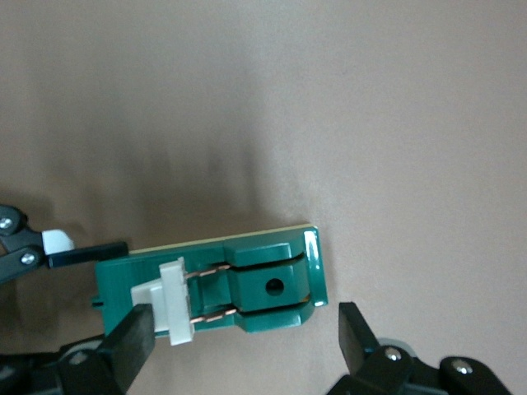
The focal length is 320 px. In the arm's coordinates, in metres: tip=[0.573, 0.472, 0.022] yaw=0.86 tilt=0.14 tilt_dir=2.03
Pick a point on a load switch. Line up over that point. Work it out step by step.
Load switch: at (235, 287)
Spot straight below the gripper: (244, 314)
Error right in the image ≈ -0.004 m
Error up in the image ≈ 0.016 m
Image right, in the arm's axes = (cos(yaw), sin(yaw)) = (cos(0.86), sin(0.86)) = (0.652, 0.758)
Image up, in the arm's axes = (-sin(yaw), cos(yaw)) = (-0.758, 0.652)
Move = error right * image right + error up * image up = -0.004 * (0.652, 0.758) + 0.016 * (-0.758, 0.652) = (-0.015, 0.007) m
New position = tip + move = (0.573, 0.472) + (-0.015, 0.007) = (0.558, 0.479) m
Length of the move = sqrt((-0.015)^2 + 0.007^2) = 0.017 m
Lined up before the move (within 0.02 m)? 0.017 < 0.02, so yes
